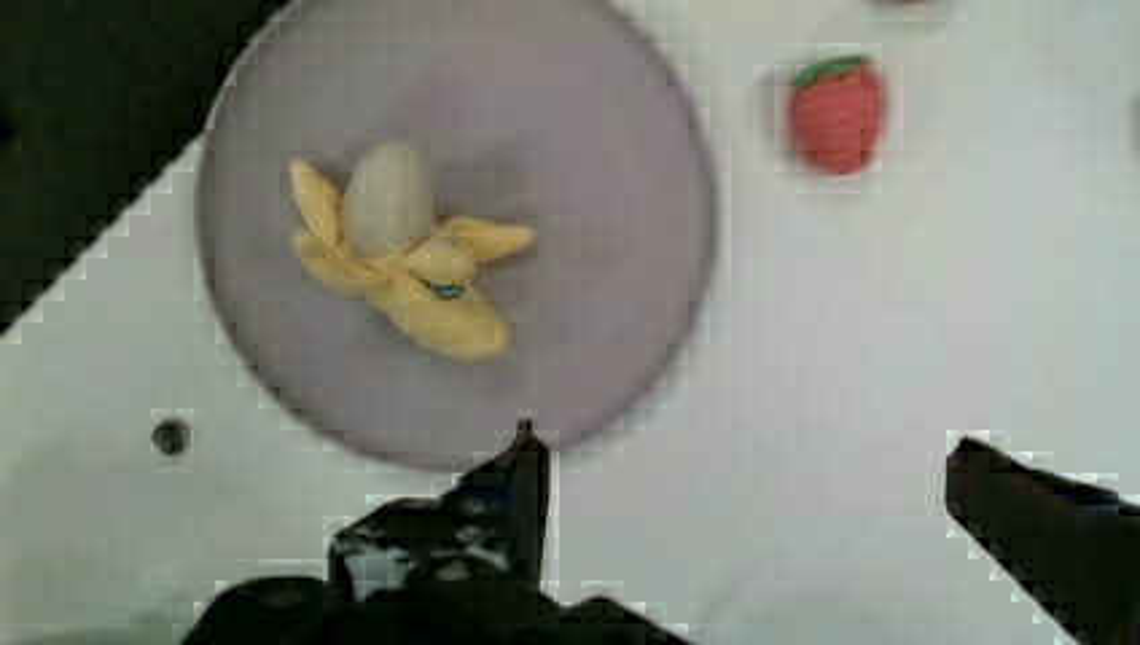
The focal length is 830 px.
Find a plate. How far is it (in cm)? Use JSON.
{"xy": [528, 87], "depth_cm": 41.0}
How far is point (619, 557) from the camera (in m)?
0.414
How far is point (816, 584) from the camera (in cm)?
41.3
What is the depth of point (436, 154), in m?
0.407
